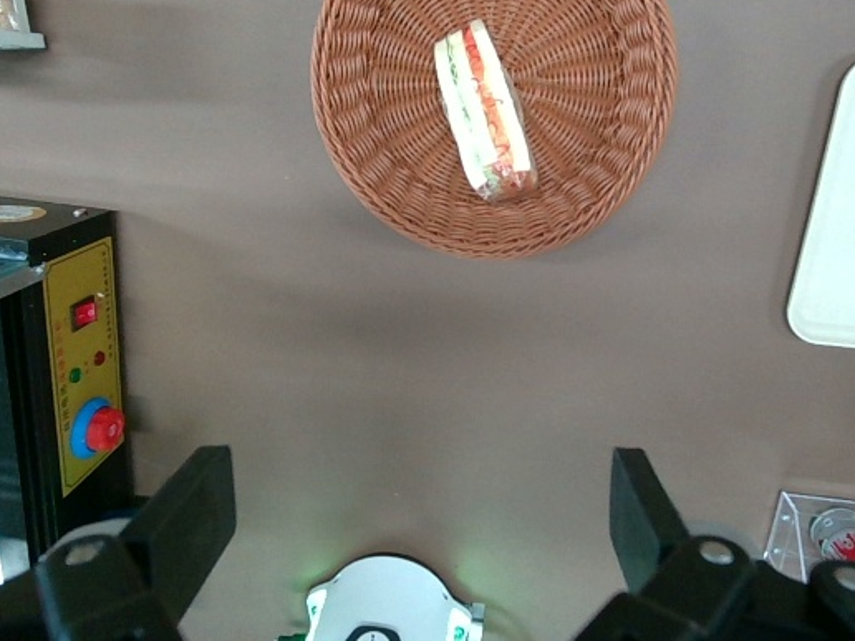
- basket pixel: (370, 60)
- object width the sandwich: 5 centimeters
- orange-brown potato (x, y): not in view
